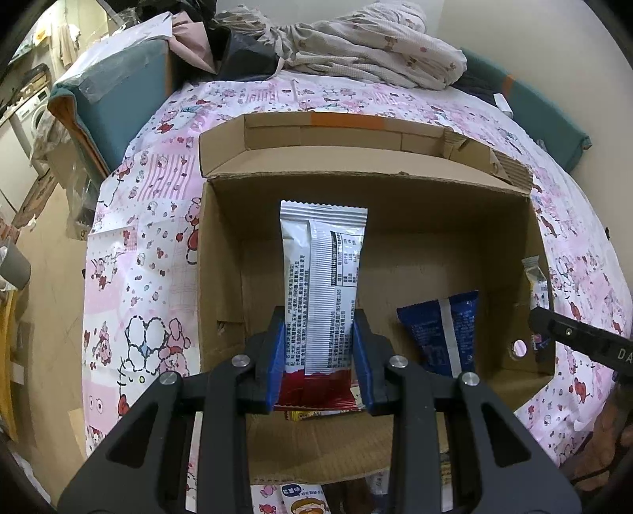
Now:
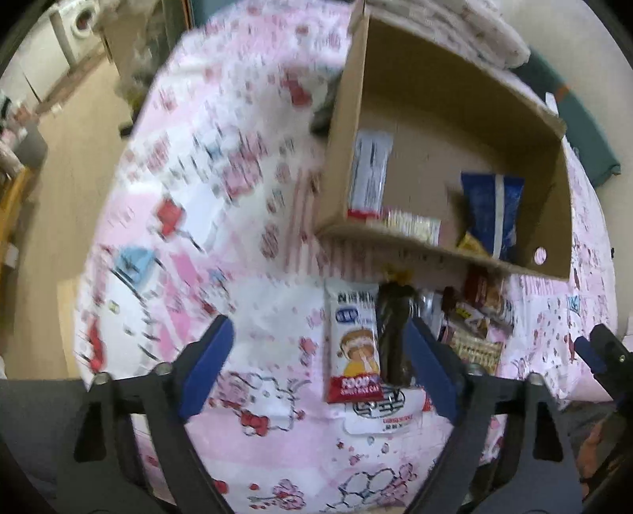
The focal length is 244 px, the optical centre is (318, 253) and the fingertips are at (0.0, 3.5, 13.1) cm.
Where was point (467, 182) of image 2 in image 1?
[407, 317]
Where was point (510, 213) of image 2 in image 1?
[466, 337]
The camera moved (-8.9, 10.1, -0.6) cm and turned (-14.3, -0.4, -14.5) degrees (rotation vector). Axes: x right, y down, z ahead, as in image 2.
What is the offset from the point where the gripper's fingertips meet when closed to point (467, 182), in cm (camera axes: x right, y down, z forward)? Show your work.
Match in image 1: (407, 317)
Lens distortion: too large to triangulate
Depth by eye: about 21.9 cm
Right of the camera: about 16.1 cm
Down from the camera: about -7.7 cm
From the fingertips = (right, down, depth) - fingertips = (16.1, -7.7, 21.9) - (0.0, 3.5, 13.1) = (16.1, -11.2, 8.8) cm
Would closing now pinch that exact spot? no
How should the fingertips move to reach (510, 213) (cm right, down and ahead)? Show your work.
Match in image 1: (466, 337)
Lens distortion: too large to triangulate
Depth by eye: about 19.6 cm
Right of the camera: about 20.3 cm
Down from the camera: about -4.2 cm
From the fingertips = (right, down, depth) - fingertips = (20.3, -4.2, 19.6) - (0.0, 3.5, 13.1) = (20.3, -7.7, 6.5) cm
Would closing now pinch that exact spot? no
